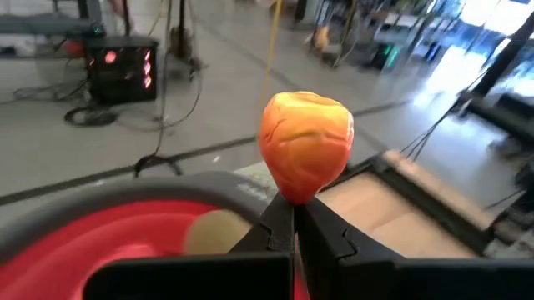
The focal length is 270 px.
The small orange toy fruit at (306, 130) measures 29 millimetres across.
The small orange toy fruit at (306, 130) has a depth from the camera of 82 millimetres.
